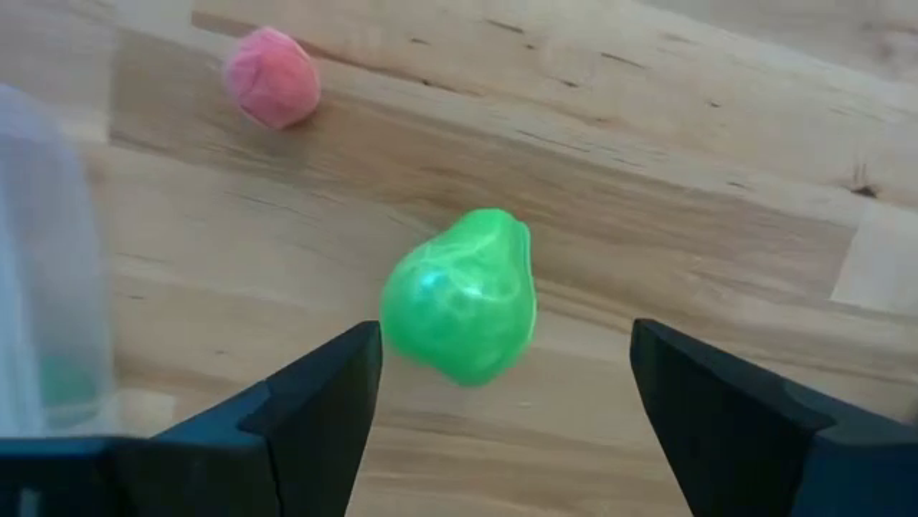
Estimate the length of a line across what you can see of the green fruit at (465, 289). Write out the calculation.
Real size ≈ 5.7 cm
Opposite edges: (437, 369), (495, 208)
Apparent size = √((495 − 437)² + (369 − 208)²) = 171 px
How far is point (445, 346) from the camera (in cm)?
13.2
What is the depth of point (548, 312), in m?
0.182
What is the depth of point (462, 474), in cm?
18.9
